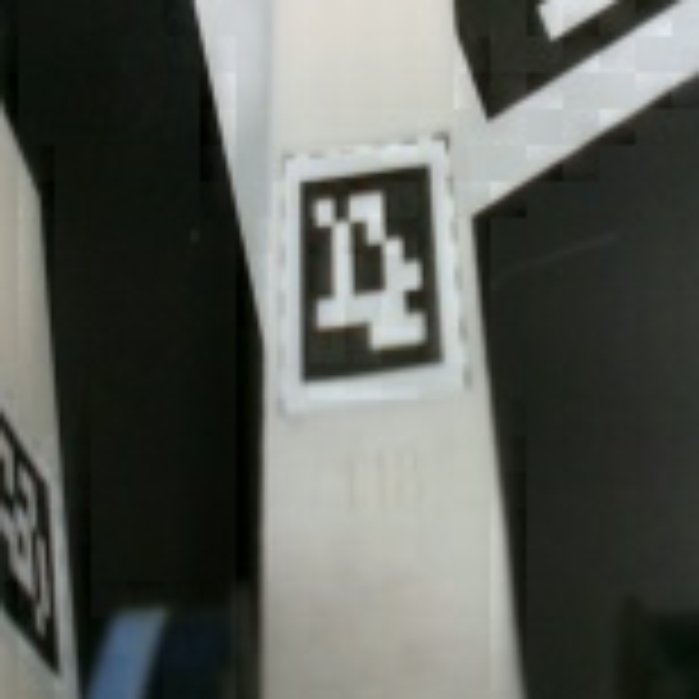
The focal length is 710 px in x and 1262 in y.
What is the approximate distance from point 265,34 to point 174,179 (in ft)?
0.091

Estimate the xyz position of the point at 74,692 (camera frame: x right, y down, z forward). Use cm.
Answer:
(-4.3, 3.0, 11.6)

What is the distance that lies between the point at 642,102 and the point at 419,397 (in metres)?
0.076

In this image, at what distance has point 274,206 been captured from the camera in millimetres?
108

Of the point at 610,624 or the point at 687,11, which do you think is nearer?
the point at 610,624

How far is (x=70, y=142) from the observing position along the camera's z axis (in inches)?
6.05

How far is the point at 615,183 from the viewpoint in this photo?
13.8cm

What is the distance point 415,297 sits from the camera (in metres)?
0.100

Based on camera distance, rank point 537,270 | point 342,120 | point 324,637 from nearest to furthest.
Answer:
point 324,637, point 342,120, point 537,270

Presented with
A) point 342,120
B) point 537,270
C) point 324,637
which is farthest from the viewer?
point 537,270

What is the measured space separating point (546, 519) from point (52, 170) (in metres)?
0.107

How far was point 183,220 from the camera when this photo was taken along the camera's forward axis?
145 mm

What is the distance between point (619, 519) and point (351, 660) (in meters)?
0.056

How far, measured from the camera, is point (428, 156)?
107 millimetres

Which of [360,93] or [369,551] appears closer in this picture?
[369,551]

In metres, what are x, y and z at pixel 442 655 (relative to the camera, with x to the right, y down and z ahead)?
(0.011, 0.019, 0.082)

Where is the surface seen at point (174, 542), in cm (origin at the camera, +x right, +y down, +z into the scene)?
(-3.0, 1.8, 12.5)

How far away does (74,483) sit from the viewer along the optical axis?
0.428ft

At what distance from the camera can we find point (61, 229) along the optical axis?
147 millimetres

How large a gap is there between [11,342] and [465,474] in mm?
73

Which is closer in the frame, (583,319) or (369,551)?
(369,551)

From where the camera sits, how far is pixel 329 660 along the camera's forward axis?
3.41 inches
